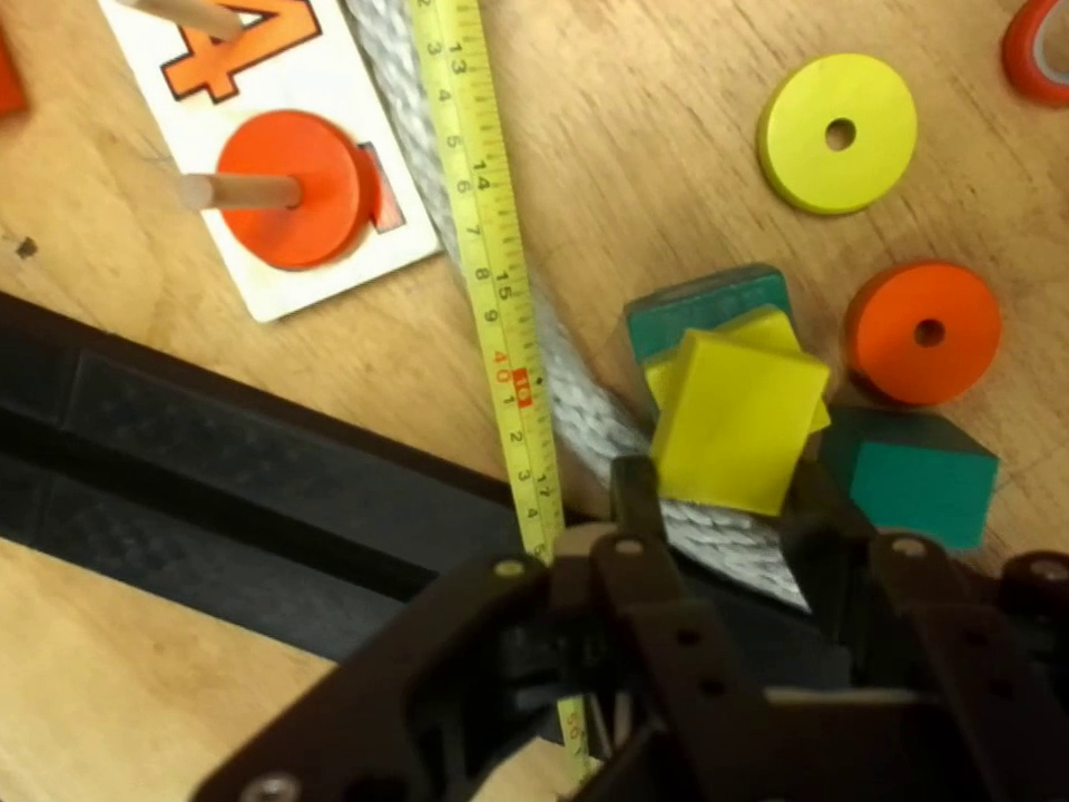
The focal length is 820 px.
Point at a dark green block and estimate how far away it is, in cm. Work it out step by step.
Position in the image: (706, 312)
Endpoints: (627, 335), (786, 282)
Apparent size = √((786 - 627)² + (335 - 282)²) = 168 px
Real size ≈ 3.8 cm
Distance from the camera = focal length × real size / apparent size = 820 × 3.8 / 168 = 18.5 cm
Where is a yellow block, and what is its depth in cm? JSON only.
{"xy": [743, 424], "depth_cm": 16.4}
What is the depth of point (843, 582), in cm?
13.5
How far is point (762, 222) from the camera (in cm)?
21.1
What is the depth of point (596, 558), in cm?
12.4
